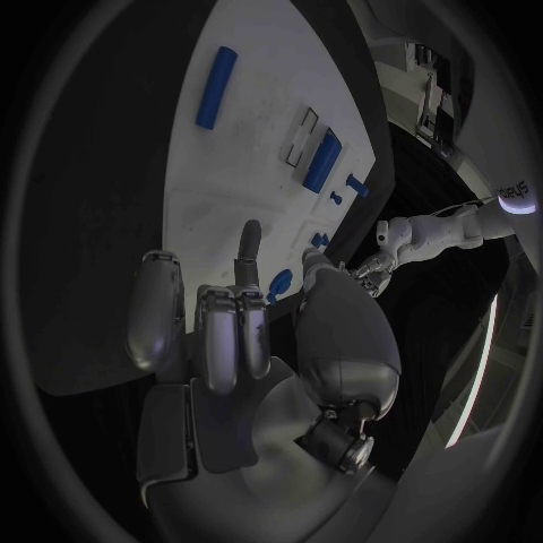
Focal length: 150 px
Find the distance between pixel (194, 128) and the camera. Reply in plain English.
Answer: Pixel (194, 128) sits about 9.2 centimeters away.
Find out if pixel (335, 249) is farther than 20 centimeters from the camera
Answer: Yes
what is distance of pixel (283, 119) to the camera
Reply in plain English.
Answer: 12.7 centimeters, roughly.
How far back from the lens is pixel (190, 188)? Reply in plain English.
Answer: I'd estimate 12.2 centimeters.
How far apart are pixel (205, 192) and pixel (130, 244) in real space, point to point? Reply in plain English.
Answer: Straight line: 8.9 centimeters.
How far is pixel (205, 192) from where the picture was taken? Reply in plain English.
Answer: About 13.3 centimeters.
